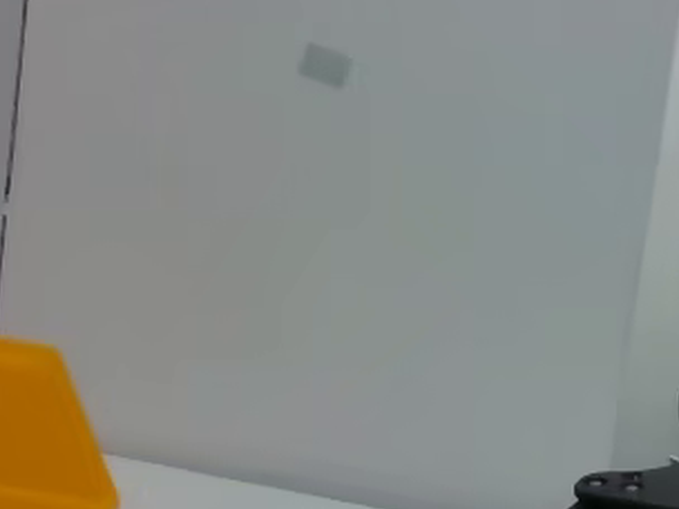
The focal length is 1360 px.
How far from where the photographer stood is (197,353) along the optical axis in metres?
0.864

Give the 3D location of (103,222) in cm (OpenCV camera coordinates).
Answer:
(-15.1, -2.1, 87.0)

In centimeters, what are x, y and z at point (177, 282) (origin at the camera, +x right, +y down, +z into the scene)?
(-10.3, 1.8, 86.3)

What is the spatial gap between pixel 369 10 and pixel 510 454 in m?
0.283

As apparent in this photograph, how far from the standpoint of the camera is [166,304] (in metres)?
0.865

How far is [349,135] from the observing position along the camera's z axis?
0.833 meters

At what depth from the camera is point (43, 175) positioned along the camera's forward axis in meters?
0.875

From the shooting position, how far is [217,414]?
86.4 cm

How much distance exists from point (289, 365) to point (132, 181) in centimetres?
15.3

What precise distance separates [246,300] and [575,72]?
244mm

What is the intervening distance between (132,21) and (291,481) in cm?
30.6

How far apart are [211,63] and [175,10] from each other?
4.0 cm

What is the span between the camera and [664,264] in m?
2.540

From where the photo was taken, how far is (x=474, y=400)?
831mm

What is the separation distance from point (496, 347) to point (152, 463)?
233mm

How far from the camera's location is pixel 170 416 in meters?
0.871

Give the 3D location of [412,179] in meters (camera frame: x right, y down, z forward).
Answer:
(0.044, -0.046, 0.828)

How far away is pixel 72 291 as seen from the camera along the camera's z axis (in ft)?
2.881
